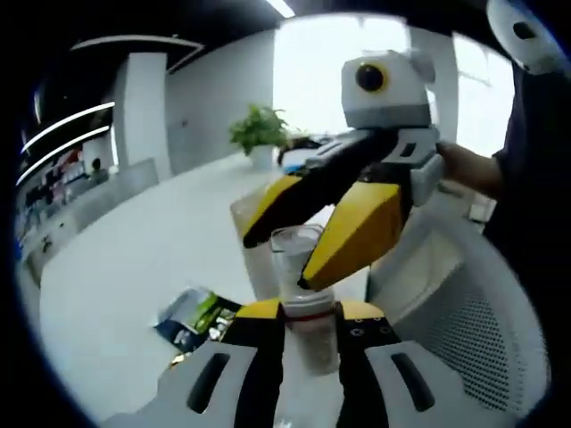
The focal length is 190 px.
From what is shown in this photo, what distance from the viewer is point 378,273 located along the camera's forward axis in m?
0.296

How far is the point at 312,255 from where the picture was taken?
6.6 cm

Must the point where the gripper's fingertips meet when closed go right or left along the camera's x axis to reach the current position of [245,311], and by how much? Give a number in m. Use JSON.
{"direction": "left", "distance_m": 0.028}

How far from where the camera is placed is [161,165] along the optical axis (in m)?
2.115

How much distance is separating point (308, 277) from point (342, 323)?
40mm

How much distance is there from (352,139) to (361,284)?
23.8cm

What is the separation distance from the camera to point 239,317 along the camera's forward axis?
3.24 inches

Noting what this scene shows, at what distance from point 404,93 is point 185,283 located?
39.7cm

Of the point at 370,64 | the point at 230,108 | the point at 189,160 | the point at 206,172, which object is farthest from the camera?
the point at 189,160

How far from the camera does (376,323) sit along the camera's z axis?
0.075m

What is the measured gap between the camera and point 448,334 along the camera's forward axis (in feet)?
0.594

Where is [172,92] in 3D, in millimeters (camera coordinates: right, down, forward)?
(-2238, -2172, 2073)

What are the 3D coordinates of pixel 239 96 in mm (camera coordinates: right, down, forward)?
(-871, -1660, 2054)

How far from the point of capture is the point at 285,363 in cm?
17.9

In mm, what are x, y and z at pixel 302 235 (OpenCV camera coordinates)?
(-1, 8, 91)

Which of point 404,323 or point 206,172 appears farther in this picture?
point 206,172

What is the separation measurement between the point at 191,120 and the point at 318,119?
199.9 cm

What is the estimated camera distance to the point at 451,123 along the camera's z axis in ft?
4.870

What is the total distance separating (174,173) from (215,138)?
113.9 cm

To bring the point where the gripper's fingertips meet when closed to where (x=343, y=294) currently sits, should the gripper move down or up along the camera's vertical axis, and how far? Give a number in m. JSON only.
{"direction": "down", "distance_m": 0.066}

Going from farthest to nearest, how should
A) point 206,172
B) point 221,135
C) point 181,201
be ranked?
point 221,135, point 206,172, point 181,201

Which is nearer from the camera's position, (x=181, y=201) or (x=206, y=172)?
(x=181, y=201)

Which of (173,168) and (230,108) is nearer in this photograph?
(230,108)

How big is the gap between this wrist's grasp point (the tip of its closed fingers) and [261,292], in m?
0.063

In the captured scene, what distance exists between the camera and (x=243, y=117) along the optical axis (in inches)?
86.24

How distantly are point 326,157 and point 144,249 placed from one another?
50.9 centimetres

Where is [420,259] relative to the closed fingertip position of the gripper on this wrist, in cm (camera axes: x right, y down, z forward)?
(17.2, 0.6, 11.0)
